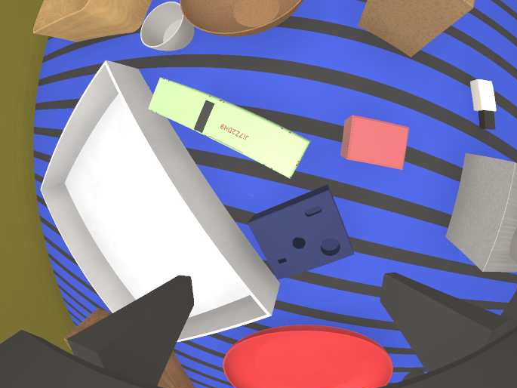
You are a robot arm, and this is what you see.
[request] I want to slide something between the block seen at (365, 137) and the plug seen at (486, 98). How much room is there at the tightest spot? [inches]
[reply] 4.0
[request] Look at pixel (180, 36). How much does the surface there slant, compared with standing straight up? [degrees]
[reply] 6
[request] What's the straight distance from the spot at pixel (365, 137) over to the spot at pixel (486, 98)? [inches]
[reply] 5.8
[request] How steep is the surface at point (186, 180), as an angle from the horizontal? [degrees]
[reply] 90
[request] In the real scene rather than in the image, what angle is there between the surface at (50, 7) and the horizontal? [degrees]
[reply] 90
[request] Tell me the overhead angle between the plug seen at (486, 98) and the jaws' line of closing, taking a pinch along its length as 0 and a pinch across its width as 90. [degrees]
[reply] 82
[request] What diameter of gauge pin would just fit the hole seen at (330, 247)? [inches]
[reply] 0.7
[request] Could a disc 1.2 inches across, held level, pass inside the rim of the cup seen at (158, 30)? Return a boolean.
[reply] true
